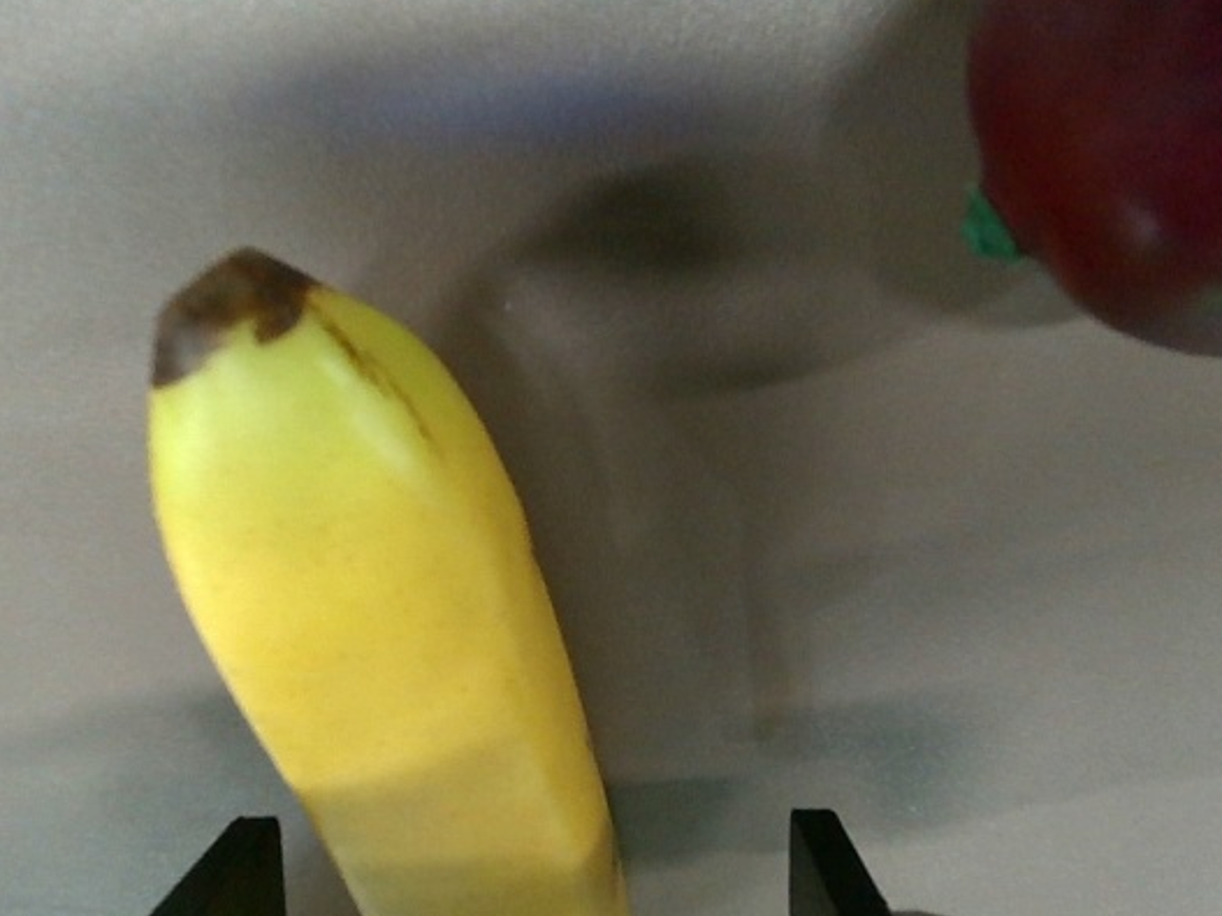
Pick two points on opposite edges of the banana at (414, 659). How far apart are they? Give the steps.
True size ≈ 3.6 cm
Endpoints: (255, 733), (547, 598)
Apparent size = √((547 − 255)² + (733 − 598)²) = 322 px
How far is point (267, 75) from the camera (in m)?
0.10
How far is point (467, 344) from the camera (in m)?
0.12
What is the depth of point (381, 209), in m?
0.11
